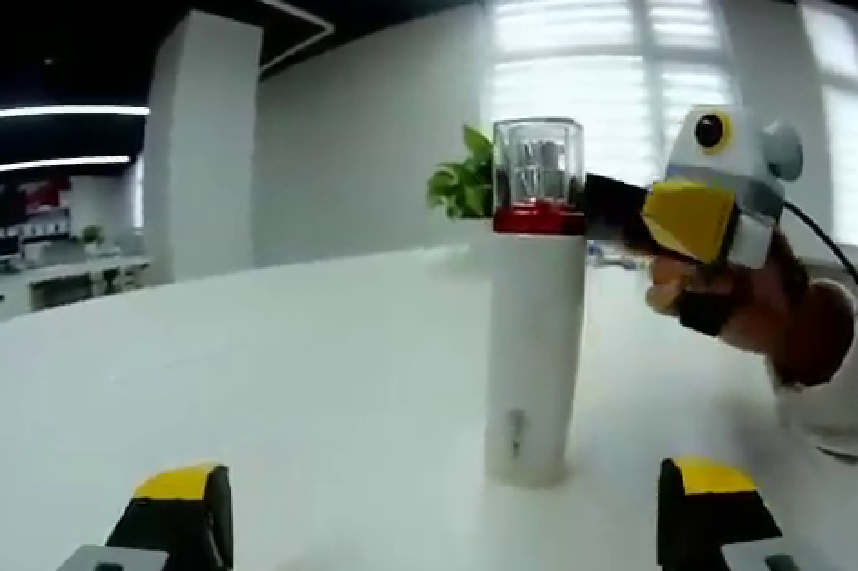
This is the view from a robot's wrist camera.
The white tube has a width of 39 mm.
From where the picture was taken, the white tube is about 150 mm away.
Looking through the camera, the green plant near (x=458, y=186) is about 1039 mm away.
